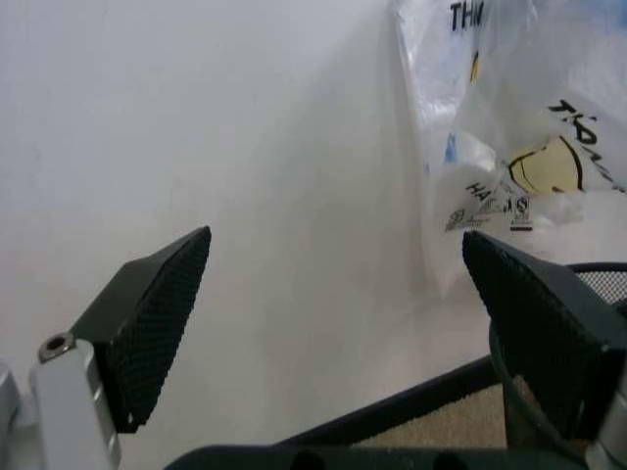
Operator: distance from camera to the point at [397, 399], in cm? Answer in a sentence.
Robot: The camera is separated from the point at [397, 399] by 57.6 centimeters.
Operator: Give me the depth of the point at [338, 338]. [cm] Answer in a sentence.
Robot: In camera coordinates, the point at [338, 338] has a depth of 53.3 centimeters.
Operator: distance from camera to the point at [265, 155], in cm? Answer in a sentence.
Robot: Relative to the camera, the point at [265, 155] sits at a depth of 44.3 centimeters.
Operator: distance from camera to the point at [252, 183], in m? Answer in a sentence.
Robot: The point at [252, 183] sits 0.450 meters from the camera.
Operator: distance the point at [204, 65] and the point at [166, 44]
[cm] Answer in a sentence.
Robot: Between the point at [204, 65] and the point at [166, 44], the distance is 4.7 centimeters.
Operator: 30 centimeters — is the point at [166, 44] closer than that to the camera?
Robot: No
